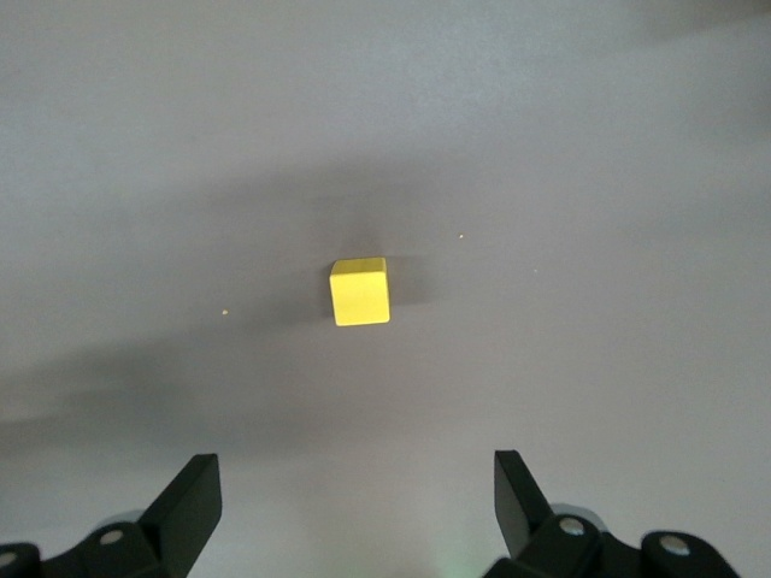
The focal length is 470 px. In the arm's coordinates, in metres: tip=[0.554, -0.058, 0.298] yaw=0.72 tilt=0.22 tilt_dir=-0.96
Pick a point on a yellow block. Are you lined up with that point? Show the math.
Yellow block: at (357, 279)
Spot straight below the gripper: (381, 249)
Gap right in the picture: about -0.020 m
Gap up in the picture: about -0.015 m
Picture right, in the arm's axes = (cos(yaw), sin(yaw)) = (cos(0.72), sin(0.72)) = (0.752, 0.659)
Picture up, in the arm's axes = (-sin(yaw), cos(yaw)) = (-0.659, 0.752)
Move = gap right * picture right + gap up * picture up = -0.020 * (0.752, 0.659) + (-0.015) * (-0.659, 0.752) = (-0.005, -0.024) m
Target = tip + move = (0.554, -0.058) + (-0.005, -0.024) = (0.549, -0.082) m
Distance to move = sqrt((-0.005)^2 + (-0.024)^2) = 0.025 m
Lined up (within 0.02 m)? 0.025 >= 0.02, so no
